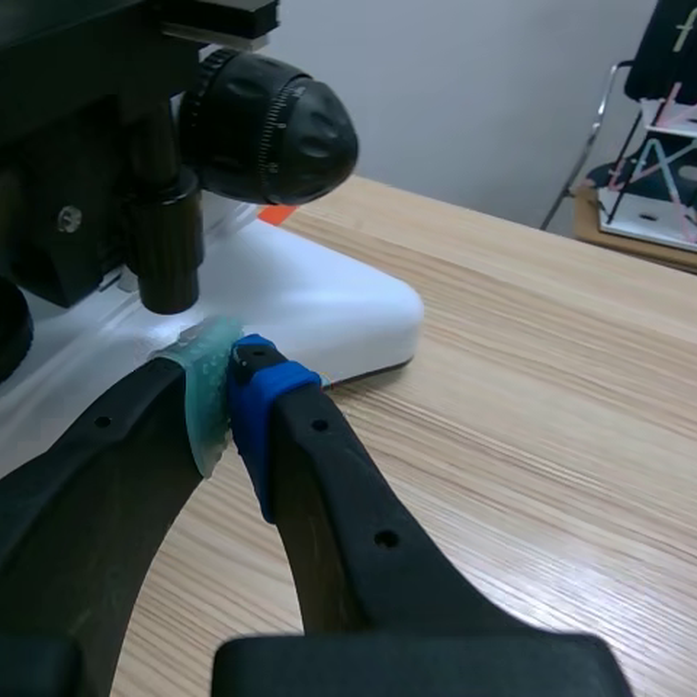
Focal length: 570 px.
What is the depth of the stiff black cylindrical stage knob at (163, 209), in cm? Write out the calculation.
True size ≈ 2.4 cm
Endpoints: (123, 213), (199, 206)
Apparent size = √((199 - 123)² + (213 - 206)²) = 76 px
Distance = focal length · true size / apparent size = 570 · 2.4 / 76 = 18.0 cm
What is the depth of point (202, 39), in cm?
14.0
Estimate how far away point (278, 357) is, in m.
0.114
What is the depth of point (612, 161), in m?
1.101
